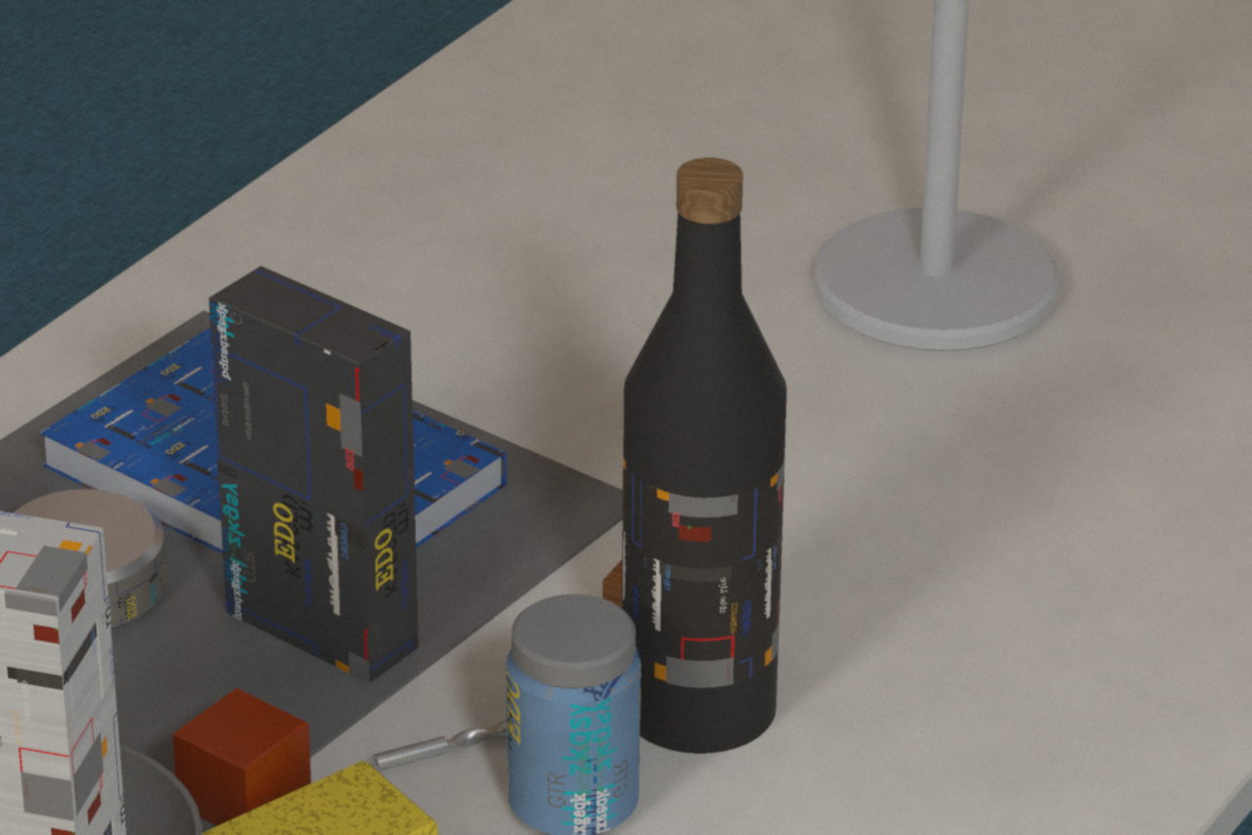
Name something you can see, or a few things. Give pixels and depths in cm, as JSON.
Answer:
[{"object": "jar", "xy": [573, 716], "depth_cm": 195.0}]

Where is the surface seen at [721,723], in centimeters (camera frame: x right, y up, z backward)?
(4.6, -14.7, -204.3)

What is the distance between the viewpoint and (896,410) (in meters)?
2.303

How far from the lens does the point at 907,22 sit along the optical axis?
2669 millimetres

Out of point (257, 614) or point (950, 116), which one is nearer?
point (257, 614)

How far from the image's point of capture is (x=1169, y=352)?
2.353 m

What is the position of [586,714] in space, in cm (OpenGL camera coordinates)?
(-1.8, -13.6, -195.0)

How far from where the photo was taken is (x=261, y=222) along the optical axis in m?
2.462

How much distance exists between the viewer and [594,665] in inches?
76.35

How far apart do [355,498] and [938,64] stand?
474 mm

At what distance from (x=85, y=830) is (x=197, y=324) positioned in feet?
2.292

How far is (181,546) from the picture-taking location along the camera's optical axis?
7.175 ft

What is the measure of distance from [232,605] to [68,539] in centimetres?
47.5

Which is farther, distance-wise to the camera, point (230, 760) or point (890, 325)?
point (890, 325)

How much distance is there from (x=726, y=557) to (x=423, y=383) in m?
0.377

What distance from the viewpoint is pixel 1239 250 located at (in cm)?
244.3

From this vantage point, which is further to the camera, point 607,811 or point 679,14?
point 679,14

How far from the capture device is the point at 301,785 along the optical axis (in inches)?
78.99
